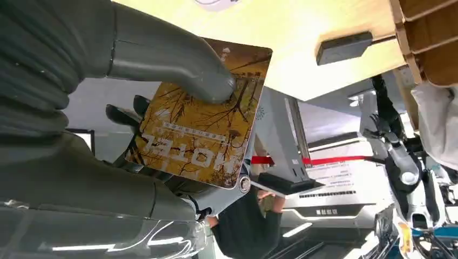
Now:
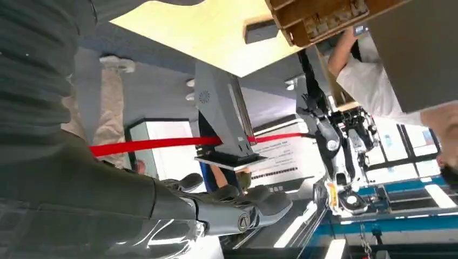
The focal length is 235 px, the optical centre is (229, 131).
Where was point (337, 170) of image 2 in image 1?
[414, 209]
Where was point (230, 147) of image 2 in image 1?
[283, 170]
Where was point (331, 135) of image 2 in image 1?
[408, 166]
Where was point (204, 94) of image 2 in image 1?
[259, 110]
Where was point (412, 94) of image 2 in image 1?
out of view
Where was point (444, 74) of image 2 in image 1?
out of view
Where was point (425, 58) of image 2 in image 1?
out of view
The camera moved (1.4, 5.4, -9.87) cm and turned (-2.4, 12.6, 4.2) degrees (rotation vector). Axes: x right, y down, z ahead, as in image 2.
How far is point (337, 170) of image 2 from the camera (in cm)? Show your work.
Same point in image 1: (414, 209)
Lens distortion: small
With the camera's turn undone = (414, 209) rotated by (2.4, -12.6, -4.2) degrees = (344, 179)
Parallax in y = 179 - 170 = 9 px, too small to triangulate
Depth ≈ 183.9 cm
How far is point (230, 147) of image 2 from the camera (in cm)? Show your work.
Same point in image 1: (283, 170)
Lens distortion: small
With the camera's turn undone = (283, 170) rotated by (2.4, -12.6, -4.2) degrees = (233, 157)
Parallax in y = 157 - 147 = 10 px
Pixels from centre = 157 - 131 = 26 px
Depth = (focal length * move down - pixels from centre * move ahead) / parallax = (235 * 5.4 - 26 * (-9.87)) / 10 = (1269 - (-256.62)) / 10 = 1525.62 / 10 = 152.6 cm
